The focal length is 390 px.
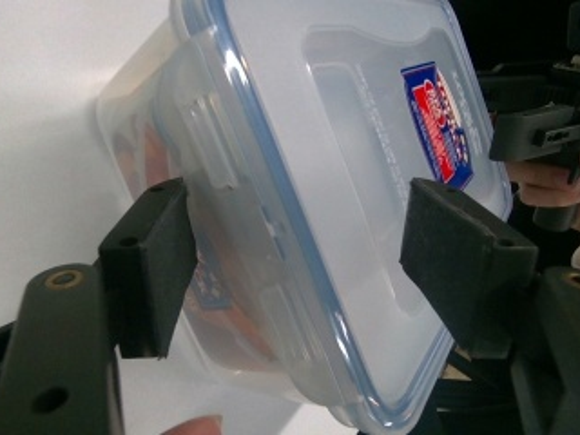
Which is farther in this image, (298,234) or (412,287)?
(412,287)

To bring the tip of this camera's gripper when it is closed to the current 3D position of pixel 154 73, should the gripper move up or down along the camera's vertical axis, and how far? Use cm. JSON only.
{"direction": "up", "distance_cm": 2.7}

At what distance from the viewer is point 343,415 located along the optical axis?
8.4 cm

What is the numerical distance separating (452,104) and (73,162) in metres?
0.142

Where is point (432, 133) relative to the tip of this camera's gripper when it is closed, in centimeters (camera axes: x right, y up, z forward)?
(4.7, 2.4, 2.6)

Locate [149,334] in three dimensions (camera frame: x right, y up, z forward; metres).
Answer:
(-0.025, -0.021, 0.070)

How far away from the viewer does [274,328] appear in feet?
0.283

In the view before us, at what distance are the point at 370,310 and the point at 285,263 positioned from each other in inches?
0.94

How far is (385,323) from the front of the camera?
0.089 meters

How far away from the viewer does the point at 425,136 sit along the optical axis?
126mm

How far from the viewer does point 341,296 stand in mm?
82

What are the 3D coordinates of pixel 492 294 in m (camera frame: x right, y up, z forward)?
(0.037, -0.014, 0.074)

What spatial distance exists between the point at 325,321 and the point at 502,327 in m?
0.033

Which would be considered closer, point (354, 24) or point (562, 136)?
point (354, 24)

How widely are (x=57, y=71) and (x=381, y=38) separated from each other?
0.101 metres

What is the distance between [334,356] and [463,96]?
5.79 inches

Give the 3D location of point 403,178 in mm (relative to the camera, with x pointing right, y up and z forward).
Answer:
(31, 11, 108)

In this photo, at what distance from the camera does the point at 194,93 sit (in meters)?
0.073

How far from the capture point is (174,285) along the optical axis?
82mm

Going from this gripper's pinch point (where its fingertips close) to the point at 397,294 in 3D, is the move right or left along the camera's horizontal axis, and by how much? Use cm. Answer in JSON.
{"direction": "right", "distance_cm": 2.6}

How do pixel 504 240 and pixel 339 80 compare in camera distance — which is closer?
pixel 504 240

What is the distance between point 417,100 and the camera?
0.424 ft

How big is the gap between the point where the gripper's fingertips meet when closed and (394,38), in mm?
67

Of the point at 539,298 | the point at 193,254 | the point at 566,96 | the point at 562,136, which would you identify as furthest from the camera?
the point at 566,96

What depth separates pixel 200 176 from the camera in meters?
0.081

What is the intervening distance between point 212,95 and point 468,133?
13.5 cm

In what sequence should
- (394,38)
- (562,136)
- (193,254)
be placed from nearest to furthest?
(193,254), (394,38), (562,136)
